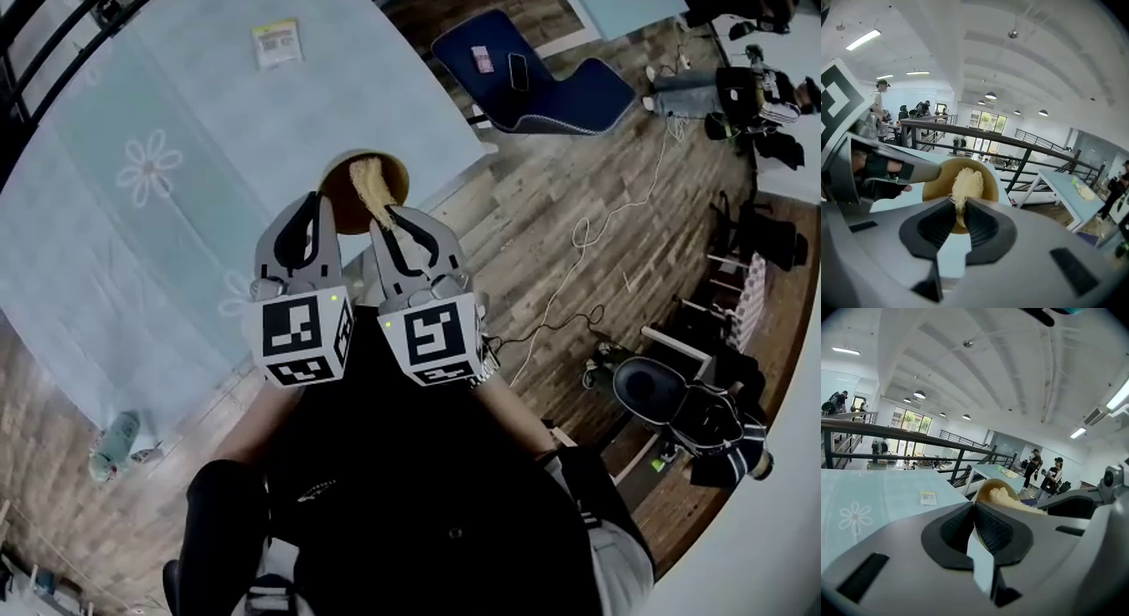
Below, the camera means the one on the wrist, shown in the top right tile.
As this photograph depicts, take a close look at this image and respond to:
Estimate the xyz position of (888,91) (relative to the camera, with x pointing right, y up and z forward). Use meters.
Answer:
(-4.333, 3.291, 2.863)

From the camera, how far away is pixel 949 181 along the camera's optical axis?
14.5 centimetres

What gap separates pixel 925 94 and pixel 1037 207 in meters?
5.87

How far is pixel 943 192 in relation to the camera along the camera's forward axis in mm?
138

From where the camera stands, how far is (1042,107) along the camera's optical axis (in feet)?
15.60

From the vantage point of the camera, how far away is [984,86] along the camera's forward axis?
4.71 m

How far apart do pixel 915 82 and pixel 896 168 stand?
17.912 ft

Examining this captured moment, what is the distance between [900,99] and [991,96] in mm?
4516

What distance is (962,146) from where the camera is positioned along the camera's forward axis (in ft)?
21.23

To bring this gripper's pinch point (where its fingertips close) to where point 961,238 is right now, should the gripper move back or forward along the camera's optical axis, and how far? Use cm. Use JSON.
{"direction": "forward", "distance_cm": 16.5}

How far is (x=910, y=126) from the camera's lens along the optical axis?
31.53 inches

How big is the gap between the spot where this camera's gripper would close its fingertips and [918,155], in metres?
0.75

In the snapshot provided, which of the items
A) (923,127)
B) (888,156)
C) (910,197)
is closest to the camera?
(888,156)

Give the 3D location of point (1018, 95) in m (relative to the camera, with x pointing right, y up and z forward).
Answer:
(2.754, 3.593, 4.902)

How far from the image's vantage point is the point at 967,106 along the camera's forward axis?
577.0 centimetres

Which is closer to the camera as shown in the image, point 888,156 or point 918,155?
point 888,156

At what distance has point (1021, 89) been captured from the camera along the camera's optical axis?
163.31 inches

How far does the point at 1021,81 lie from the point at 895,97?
6327 mm

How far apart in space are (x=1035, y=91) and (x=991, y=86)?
2.44 metres

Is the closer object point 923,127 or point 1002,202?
point 1002,202

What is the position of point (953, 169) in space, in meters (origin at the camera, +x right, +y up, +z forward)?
(-0.036, -0.026, 0.145)

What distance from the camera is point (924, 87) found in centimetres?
346.7

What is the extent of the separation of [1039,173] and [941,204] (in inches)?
51.94

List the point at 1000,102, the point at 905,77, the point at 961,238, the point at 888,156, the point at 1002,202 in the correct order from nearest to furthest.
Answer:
the point at 888,156, the point at 961,238, the point at 1002,202, the point at 905,77, the point at 1000,102

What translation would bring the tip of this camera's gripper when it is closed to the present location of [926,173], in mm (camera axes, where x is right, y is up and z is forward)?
(-44, 26, 6)

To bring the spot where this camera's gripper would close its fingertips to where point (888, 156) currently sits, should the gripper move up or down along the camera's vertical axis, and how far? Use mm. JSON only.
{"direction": "up", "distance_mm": 50}

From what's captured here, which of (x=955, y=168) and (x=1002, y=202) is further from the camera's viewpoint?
(x=1002, y=202)
